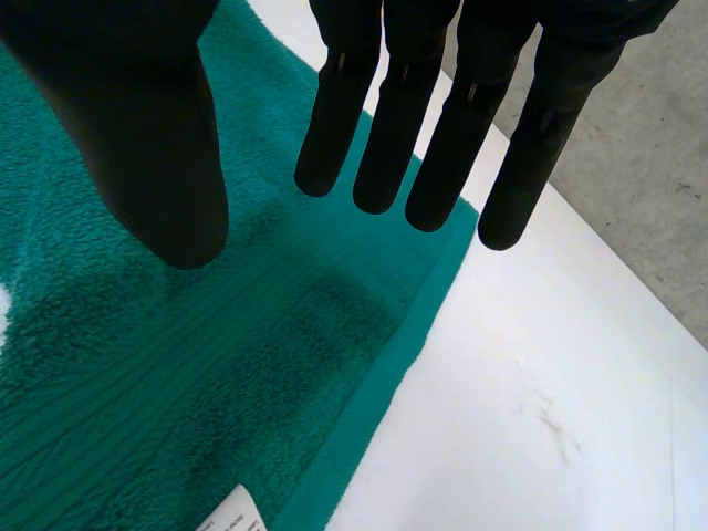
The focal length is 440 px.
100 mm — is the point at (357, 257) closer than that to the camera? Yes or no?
no
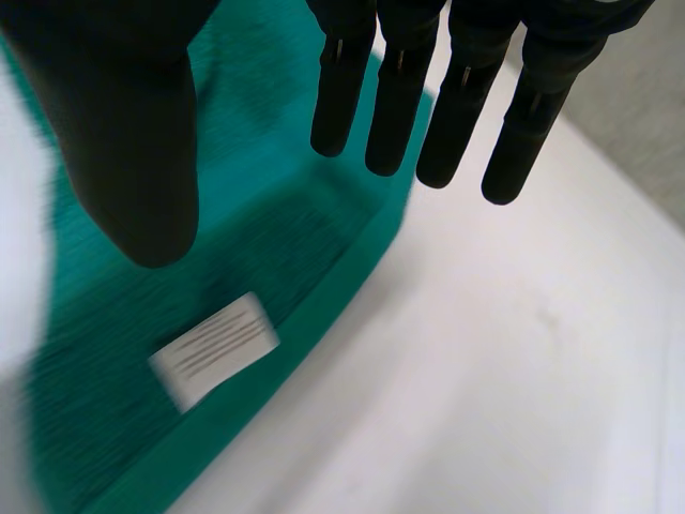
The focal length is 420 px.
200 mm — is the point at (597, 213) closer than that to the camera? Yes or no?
no
